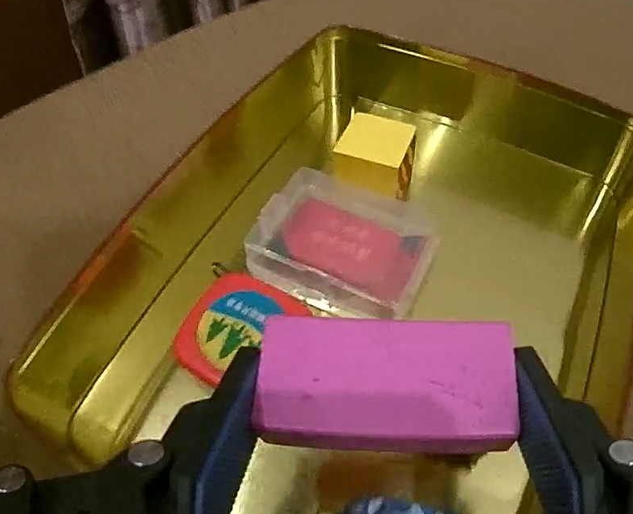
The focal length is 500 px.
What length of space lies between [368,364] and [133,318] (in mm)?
124

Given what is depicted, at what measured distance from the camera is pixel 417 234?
206 millimetres

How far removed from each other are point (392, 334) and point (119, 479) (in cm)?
6.7

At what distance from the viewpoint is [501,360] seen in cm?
10.4

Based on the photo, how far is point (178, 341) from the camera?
17.9cm

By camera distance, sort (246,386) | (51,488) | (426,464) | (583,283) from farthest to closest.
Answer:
(583,283) → (426,464) → (246,386) → (51,488)

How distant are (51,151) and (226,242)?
0.16 m

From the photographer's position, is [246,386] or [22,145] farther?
[22,145]

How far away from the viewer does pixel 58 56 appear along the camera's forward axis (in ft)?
2.41

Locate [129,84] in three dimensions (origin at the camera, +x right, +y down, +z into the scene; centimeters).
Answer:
(-13.5, -11.7, 31.7)

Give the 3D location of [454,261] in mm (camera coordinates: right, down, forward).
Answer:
(60, 2, 213)

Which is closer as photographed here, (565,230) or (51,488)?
(51,488)

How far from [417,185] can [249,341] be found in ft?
0.38

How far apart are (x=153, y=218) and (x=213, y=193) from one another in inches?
1.49

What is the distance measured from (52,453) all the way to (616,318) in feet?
0.75

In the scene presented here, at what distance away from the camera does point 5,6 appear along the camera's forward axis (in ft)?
2.02

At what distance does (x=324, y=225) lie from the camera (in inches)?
8.20

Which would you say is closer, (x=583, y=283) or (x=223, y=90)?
(x=583, y=283)

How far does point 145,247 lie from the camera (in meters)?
0.19

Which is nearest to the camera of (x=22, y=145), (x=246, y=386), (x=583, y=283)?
(x=246, y=386)

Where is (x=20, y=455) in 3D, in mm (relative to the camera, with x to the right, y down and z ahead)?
(-131, 87, 176)

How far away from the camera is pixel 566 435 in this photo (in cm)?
7.6

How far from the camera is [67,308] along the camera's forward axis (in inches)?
6.12
